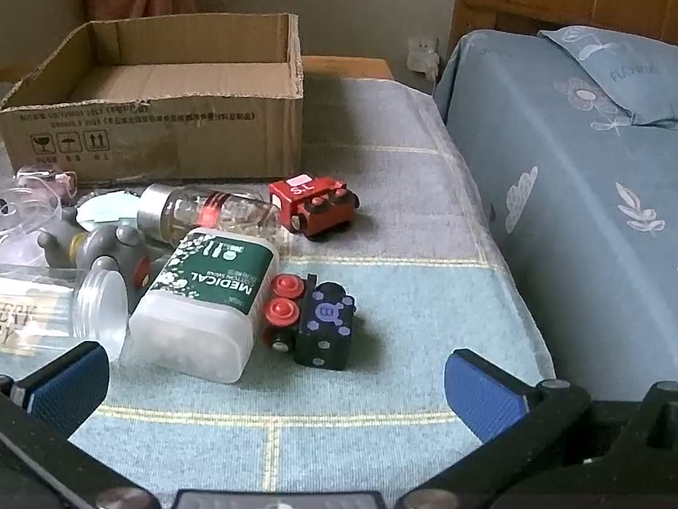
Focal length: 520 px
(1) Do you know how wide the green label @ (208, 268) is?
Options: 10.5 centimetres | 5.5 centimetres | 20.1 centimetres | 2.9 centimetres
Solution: 5.5 centimetres
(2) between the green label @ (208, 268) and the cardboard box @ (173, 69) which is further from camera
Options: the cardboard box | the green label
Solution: the cardboard box
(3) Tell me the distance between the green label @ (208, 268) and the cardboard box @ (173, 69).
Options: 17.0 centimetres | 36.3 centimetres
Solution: 36.3 centimetres
